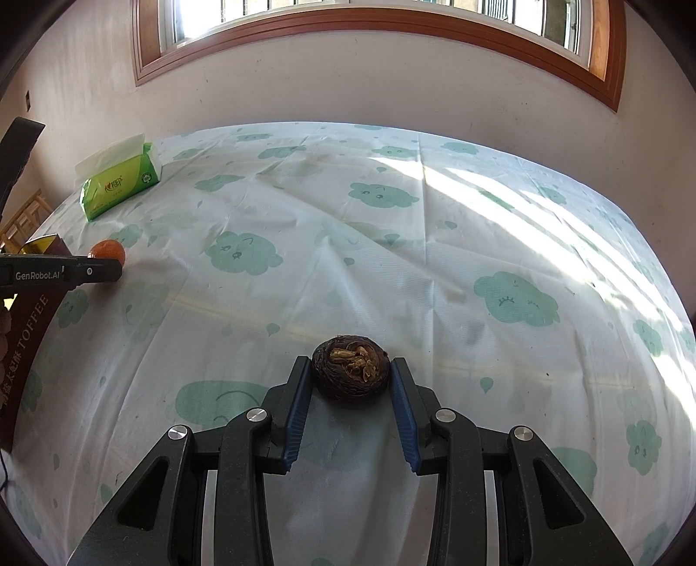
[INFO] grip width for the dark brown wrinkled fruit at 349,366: 3.3 centimeters
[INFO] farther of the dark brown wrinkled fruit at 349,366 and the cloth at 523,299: the cloth
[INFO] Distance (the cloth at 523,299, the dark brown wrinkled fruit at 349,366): 13.1 centimeters
